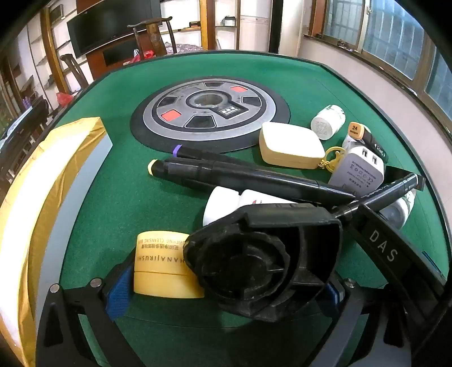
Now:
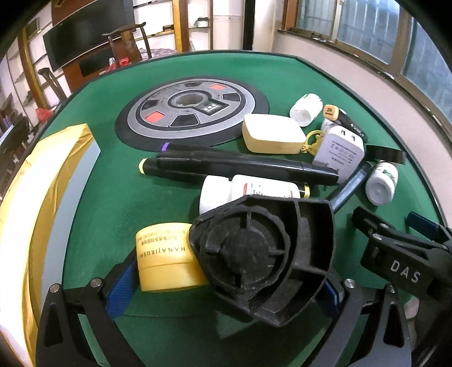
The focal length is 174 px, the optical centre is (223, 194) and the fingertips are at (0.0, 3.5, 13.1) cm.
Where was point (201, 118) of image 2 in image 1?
[218, 121]
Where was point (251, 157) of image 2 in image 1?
[263, 171]
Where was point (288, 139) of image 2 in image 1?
[306, 154]
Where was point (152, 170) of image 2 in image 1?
[160, 173]
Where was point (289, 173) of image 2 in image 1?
[302, 193]
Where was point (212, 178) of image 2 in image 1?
[220, 191]
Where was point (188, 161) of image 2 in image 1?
[197, 168]
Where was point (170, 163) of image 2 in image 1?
[178, 169]
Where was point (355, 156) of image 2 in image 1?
[374, 181]
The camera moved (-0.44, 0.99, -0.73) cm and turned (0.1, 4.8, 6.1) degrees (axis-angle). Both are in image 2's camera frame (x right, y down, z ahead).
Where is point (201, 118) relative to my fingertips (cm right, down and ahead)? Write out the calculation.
In image 1: (218, 121)
Lens distortion: small
Corrected for the turn = (218, 121) rotated by (-0.1, -4.8, -6.1) degrees = (196, 123)
Disparity in x = 196 − 201 = -5 px, too small to triangulate
Depth ≈ 20.3 cm
Right of the camera ≈ -2.7 cm
Down from the camera ≈ -9.7 cm
Offset = (right, down, depth) − fingertips = (-2.7, -9.7, 20.3) − (0.0, 3.5, 13.1) = (-2.7, -13.2, 7.2) cm
Between the fingers? no
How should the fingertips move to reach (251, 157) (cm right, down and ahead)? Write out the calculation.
In image 1: (263, 171)
Lens distortion: small
Corrected for the turn = (263, 171) rotated by (-0.1, -4.8, -6.1) degrees = (245, 168)
Disparity in y = 168 − 157 = 11 px
Pixels from centre = 168 − 194 = -26 px
Depth = (focal length × move down − pixels from centre × move ahead) ÷ disparity = (174 × 0.99 − (-26) × (-0.73)) ÷ 11 = (172.26 − 18.98) ÷ 11 = 153.28 ÷ 11 = 13.9 cm
Right of the camera ≈ 2.3 cm
Down from the camera ≈ -3.1 cm
Offset = (right, down, depth) − fingertips = (2.3, -3.1, 13.9) − (0.0, 3.5, 13.1) = (2.3, -6.6, 0.8) cm
Between the fingers? no
